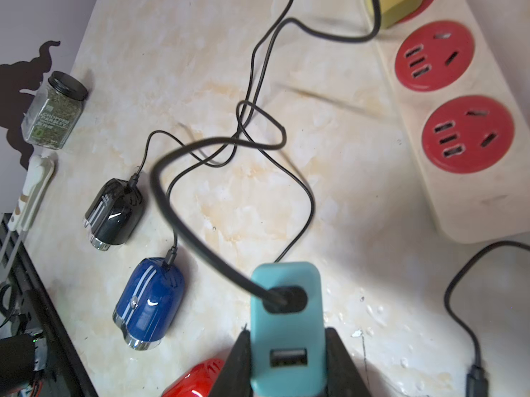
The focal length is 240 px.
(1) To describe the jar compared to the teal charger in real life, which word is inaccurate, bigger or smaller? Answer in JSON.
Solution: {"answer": "smaller"}
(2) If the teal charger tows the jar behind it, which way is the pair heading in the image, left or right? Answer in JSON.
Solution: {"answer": "right"}
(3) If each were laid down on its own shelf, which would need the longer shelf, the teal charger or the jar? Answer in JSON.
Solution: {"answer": "the jar"}
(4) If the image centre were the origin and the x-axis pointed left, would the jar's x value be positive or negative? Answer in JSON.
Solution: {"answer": "positive"}
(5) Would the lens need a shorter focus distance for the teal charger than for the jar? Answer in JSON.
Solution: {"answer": "yes"}
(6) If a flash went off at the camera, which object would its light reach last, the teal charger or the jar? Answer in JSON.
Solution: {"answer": "the jar"}
